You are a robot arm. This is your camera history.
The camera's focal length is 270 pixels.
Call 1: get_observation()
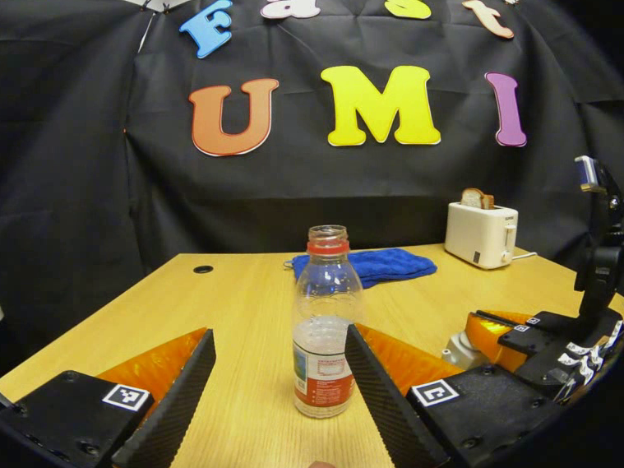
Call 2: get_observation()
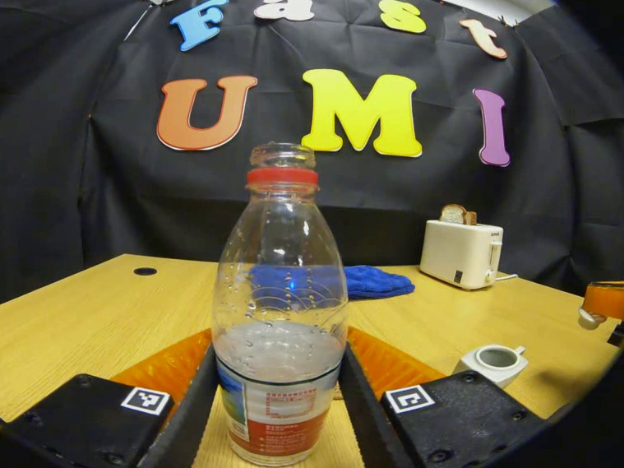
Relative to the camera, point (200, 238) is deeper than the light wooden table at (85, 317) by 38.8 centimeters.
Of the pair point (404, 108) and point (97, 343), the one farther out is point (404, 108).
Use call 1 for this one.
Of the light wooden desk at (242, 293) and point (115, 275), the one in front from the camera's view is the light wooden desk at (242, 293).
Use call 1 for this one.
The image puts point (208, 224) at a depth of 73.5 centimeters.
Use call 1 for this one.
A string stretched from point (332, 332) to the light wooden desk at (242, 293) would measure 35.0 centimeters.
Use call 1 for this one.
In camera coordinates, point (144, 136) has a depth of 64.3 centimeters.
